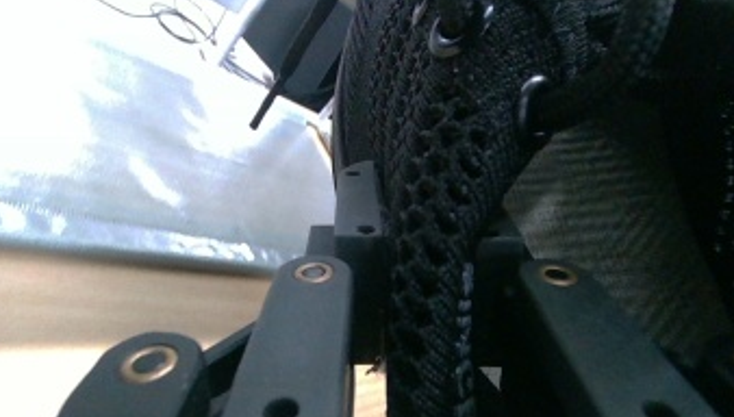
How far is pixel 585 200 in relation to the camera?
140mm

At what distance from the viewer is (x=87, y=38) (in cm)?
39.5

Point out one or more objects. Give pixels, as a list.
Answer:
- laces (648, 16)

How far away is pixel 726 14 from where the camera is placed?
3.16 inches

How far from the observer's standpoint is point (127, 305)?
0.256 meters

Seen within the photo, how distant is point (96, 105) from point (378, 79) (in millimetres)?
305

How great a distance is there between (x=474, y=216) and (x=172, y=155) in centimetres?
33.4

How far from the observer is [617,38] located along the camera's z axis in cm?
7.4

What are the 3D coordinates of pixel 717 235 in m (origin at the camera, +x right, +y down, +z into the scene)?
(0.090, 0.007, 0.118)

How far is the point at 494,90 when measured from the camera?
8.1cm

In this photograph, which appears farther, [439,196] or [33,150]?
[33,150]

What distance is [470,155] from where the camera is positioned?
0.266ft

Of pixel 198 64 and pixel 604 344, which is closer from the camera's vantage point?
pixel 604 344

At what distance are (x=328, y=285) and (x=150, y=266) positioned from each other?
0.243 m

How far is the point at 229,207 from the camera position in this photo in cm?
37.1

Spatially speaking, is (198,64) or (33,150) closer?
(33,150)

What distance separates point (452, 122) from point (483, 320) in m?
0.036

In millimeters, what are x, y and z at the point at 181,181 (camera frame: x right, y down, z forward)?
(-138, -20, 354)
